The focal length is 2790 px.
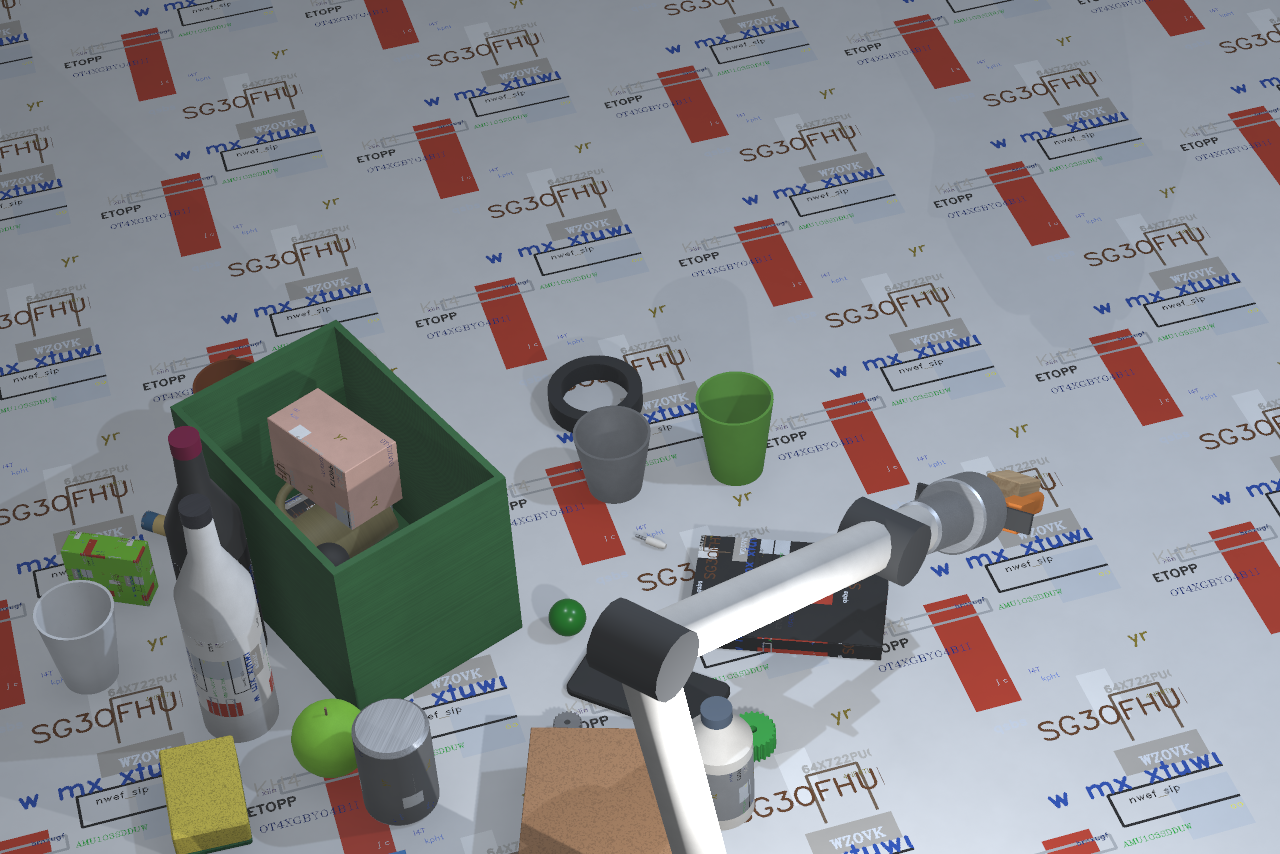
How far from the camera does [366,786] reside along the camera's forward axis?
2.66 m

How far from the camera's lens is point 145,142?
3.47 metres

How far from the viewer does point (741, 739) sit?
8.544 feet

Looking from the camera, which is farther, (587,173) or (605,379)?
(587,173)

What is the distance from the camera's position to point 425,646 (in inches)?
109.35

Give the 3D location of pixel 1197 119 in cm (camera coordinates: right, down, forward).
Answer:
(68.0, -37.5, 340.3)

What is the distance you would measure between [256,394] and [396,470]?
18.3cm

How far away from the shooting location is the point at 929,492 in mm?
2554

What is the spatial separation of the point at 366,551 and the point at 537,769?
263 millimetres

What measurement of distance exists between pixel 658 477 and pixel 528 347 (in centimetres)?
25.9

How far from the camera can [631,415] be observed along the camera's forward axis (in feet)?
9.76

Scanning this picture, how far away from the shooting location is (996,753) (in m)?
2.72

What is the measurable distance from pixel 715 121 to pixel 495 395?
54.0cm

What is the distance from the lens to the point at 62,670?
2.80 meters

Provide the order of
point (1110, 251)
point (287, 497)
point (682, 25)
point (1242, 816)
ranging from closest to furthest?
point (1242, 816), point (287, 497), point (1110, 251), point (682, 25)

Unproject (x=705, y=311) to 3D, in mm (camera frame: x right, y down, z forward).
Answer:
(75, -132, 3195)

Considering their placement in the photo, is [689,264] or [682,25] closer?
[689,264]
